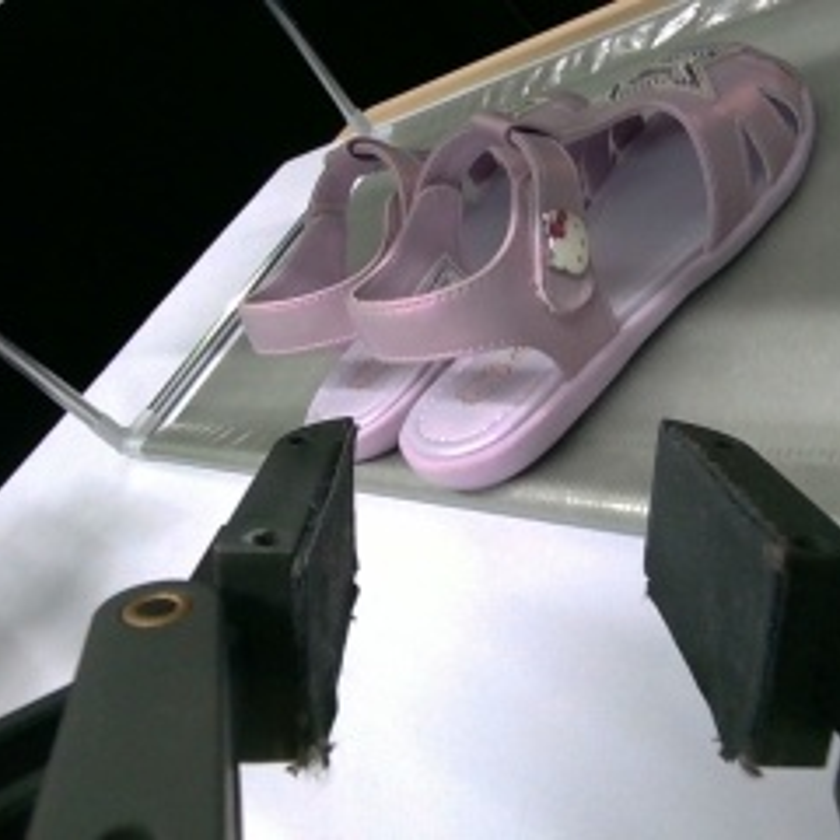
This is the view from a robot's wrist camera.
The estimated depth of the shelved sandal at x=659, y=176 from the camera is 9.8 in.
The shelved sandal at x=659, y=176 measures 3.1 in across.
